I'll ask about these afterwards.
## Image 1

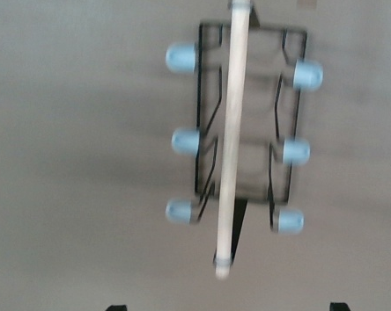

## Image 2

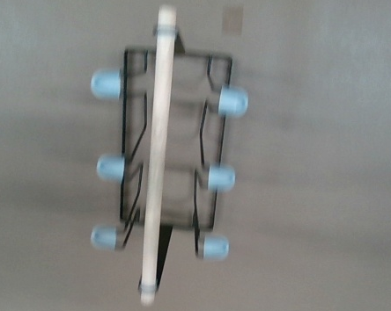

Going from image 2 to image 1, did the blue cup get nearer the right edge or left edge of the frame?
Right edge.
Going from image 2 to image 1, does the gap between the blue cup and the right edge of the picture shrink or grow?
Shrink.
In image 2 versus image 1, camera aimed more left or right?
Right.
